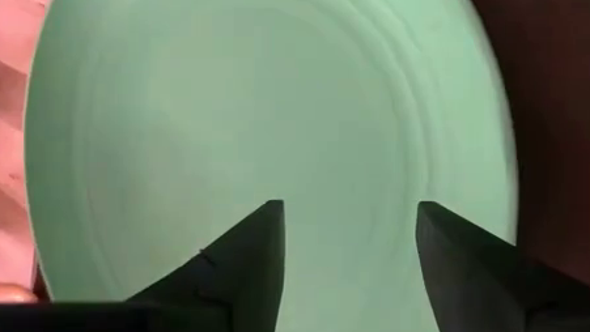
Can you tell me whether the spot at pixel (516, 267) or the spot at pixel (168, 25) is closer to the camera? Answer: From the camera's viewpoint, the closer of the spot at pixel (516, 267) and the spot at pixel (168, 25) is the spot at pixel (516, 267).
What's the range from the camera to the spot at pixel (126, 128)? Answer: The spot at pixel (126, 128) has a depth from the camera of 0.243 meters.
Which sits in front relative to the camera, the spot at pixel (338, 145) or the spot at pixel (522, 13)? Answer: Measured from the camera, the closer of the spot at pixel (338, 145) and the spot at pixel (522, 13) is the spot at pixel (522, 13).
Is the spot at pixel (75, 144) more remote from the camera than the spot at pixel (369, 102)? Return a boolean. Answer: True
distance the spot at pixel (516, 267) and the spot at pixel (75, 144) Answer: The actual distance between the spot at pixel (516, 267) and the spot at pixel (75, 144) is close to 0.244 meters.
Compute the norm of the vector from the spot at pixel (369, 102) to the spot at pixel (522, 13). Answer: Between the spot at pixel (369, 102) and the spot at pixel (522, 13), the distance is 0.062 meters.
